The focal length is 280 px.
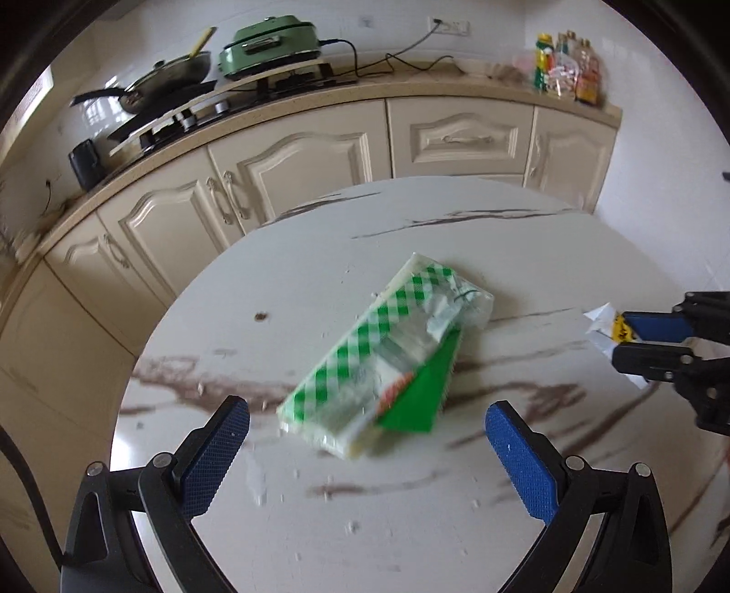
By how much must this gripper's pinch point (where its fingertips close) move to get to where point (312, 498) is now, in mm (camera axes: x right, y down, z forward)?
(-30, 65, 10)

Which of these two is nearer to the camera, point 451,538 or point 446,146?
point 451,538

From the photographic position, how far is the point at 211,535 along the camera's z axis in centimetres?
12.5

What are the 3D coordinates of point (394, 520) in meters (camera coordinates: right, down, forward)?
(0.015, 0.106, 0.128)

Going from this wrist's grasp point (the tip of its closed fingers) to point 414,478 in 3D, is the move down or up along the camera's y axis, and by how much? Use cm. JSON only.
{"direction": "down", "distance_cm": 5.0}

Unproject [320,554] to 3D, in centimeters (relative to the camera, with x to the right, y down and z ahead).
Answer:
(-2.5, 12.7, 12.0)

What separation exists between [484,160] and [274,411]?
710 millimetres

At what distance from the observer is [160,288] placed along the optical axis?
0.719 m

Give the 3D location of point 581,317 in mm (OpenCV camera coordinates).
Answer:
(171, -2, 188)

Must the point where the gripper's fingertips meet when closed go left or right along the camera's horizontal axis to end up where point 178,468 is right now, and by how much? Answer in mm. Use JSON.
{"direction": "left", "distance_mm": 52}

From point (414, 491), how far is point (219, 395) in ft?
0.475

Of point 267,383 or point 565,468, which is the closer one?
point 565,468

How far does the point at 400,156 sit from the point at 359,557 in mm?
674

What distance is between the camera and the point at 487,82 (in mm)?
473

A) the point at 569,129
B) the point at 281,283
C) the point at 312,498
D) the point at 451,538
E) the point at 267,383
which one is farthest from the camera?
the point at 569,129

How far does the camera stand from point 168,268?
0.676m

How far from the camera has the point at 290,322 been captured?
8.63 inches

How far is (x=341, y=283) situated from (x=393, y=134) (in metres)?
0.474

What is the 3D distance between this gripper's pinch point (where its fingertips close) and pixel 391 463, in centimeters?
4.9

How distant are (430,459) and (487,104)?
691 mm

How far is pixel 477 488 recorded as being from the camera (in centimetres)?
13.1

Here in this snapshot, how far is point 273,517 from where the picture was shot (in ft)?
0.440

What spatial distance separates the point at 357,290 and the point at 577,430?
0.190 metres

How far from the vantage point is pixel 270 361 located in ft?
0.655

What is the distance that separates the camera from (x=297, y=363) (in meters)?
0.196

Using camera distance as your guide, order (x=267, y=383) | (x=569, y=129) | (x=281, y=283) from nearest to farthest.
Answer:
1. (x=267, y=383)
2. (x=281, y=283)
3. (x=569, y=129)
